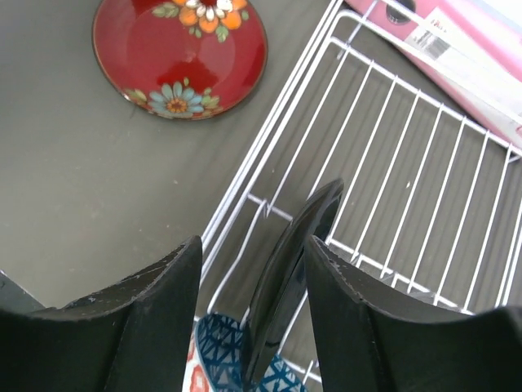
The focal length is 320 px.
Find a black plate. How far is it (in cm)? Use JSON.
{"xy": [281, 285], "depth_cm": 17.6}
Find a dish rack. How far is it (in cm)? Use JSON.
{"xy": [428, 220], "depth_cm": 33.4}
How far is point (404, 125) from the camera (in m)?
0.35
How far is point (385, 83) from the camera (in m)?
0.35
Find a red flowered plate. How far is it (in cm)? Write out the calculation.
Location: (183, 59)
Endpoints: (98, 59), (266, 59)
Span in pixels = 266 - 98 = 168 px
Real span: about 15.1 cm
Depth = focal length * real span / span in pixels = 320 * 15.1 / 168 = 28.8 cm
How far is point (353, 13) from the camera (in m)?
0.36
